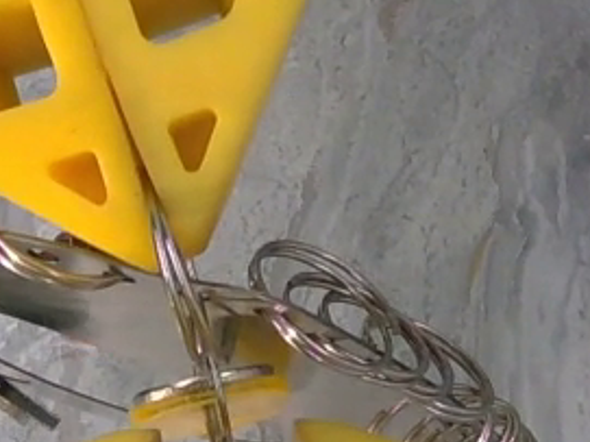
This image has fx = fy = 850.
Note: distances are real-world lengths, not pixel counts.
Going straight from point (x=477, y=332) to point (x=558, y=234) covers 1.7 inches.
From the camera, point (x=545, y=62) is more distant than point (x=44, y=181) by 8.4 inches.
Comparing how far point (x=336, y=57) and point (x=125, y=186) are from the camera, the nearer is point (x=125, y=186).
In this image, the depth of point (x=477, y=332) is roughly 10.4 inches.
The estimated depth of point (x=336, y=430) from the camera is 3.6 inches.
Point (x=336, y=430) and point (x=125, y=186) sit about 1.3 inches from each other.
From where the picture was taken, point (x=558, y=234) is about 10.9 inches away.
